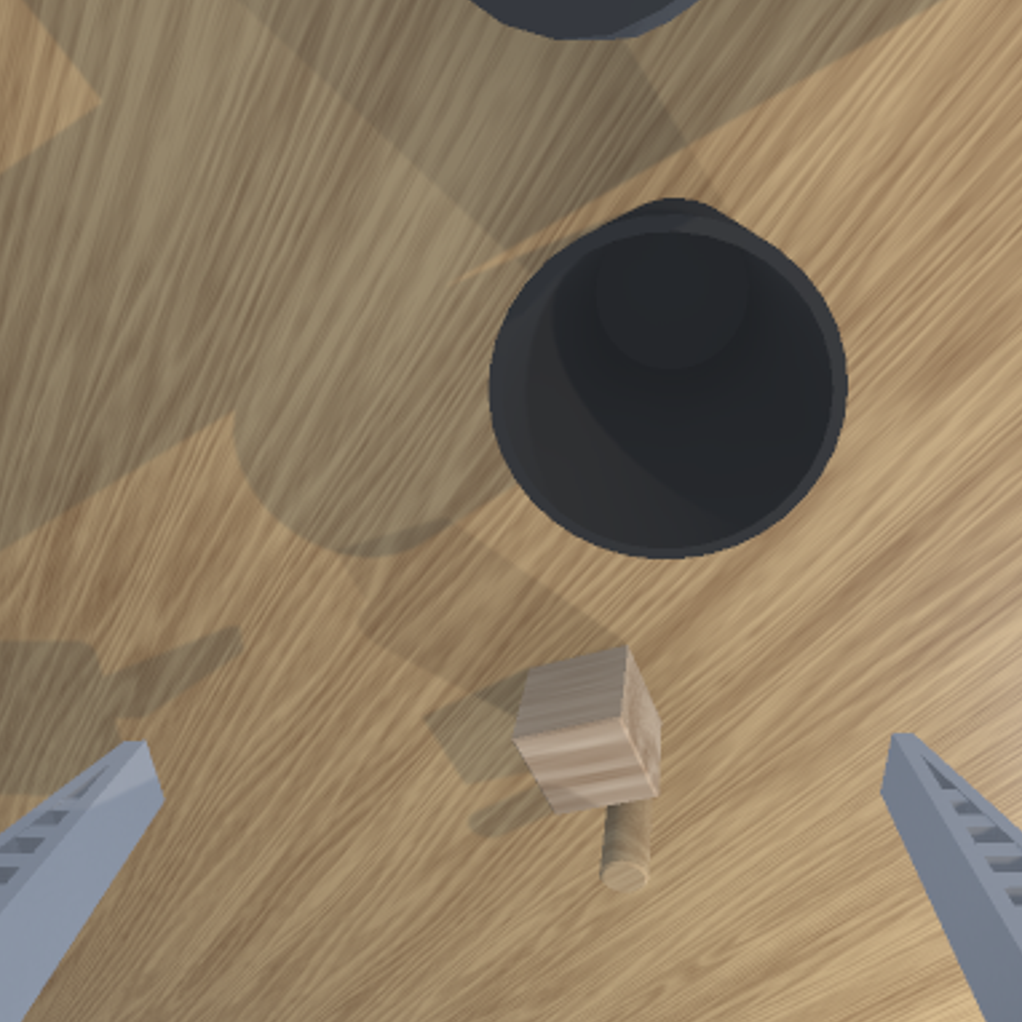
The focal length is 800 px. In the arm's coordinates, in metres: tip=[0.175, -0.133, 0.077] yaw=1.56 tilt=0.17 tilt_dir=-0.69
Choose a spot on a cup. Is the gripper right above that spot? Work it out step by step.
Cup: at (667, 383)
Going straight down, the gripper lands at: (599, 429)
Error right in the image: about 0.018 m
Error up in the image: about -0.001 m
Image right, in the arm's axes = (cos(yaw), sin(yaw)) = (cos(1.56), sin(1.56)) = (0.011, 1.000)
Image up, in the arm's axes = (-sin(yaw), cos(yaw)) = (-1.000, 0.011)
Move = error right * image right + error up * image up = 0.018 * (0.011, 1.000) + (-0.001) * (-1.000, 0.011) = (0.001, 0.018) m
New position = tip + move = (0.175, -0.133) + (0.001, 0.018) = (0.176, -0.115) m
Distance to move = sqrt(0.001^2 + 0.018^2) = 0.018 m
Lined up (within 0.02 m)? 0.018 < 0.02, so yes
